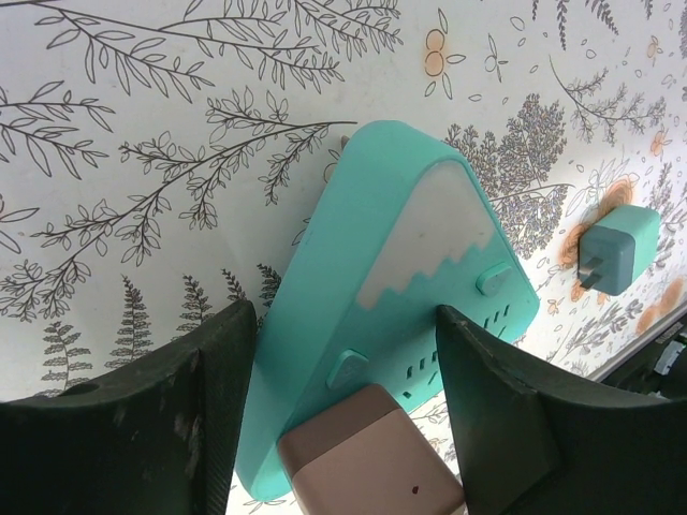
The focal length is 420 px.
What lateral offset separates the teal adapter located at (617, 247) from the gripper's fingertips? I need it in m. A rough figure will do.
0.16 m right, approximately.
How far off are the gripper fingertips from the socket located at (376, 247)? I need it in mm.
The gap is 42 mm.
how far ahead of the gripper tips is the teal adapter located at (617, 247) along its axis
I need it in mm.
85 mm ahead.
